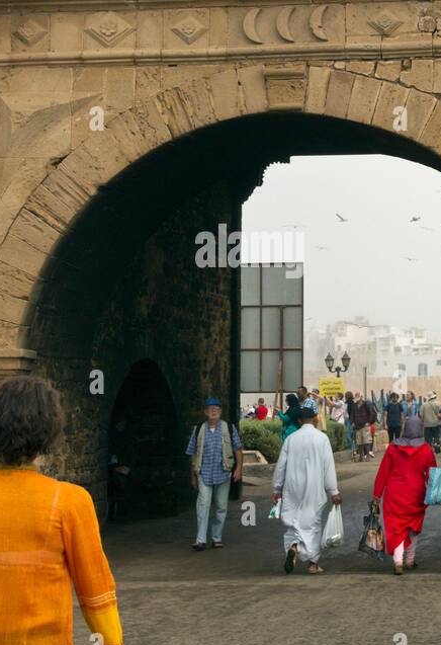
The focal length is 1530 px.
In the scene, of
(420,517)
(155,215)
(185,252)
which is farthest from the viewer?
(185,252)

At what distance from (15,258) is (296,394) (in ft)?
39.1

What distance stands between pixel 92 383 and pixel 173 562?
2.51 meters

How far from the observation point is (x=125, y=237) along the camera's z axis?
15009mm

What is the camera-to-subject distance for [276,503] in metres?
12.5

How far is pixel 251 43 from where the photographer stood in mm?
12829

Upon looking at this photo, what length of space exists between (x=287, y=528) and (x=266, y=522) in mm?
5096

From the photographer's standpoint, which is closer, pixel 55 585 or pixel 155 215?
pixel 55 585

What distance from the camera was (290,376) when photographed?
28640mm

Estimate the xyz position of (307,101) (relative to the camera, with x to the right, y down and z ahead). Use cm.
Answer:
(73, -184, 1272)

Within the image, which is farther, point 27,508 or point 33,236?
point 33,236

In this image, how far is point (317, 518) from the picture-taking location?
12.4 meters

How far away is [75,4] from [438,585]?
573 cm

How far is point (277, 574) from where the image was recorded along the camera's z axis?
41.0ft

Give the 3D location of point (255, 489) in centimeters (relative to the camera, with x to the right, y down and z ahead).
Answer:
(53, 253, 2315)

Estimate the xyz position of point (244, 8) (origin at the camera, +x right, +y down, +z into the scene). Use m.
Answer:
(0.20, -2.65, 12.87)

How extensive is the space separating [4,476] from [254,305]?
23.5 meters

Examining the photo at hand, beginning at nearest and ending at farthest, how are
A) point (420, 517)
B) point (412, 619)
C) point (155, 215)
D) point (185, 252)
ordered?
point (412, 619)
point (420, 517)
point (155, 215)
point (185, 252)

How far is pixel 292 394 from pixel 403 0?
45.7 ft

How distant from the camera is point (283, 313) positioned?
90.2 ft

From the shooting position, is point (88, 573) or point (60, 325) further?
point (60, 325)

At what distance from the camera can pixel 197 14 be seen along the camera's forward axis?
1292 cm

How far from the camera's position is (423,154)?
14116 mm
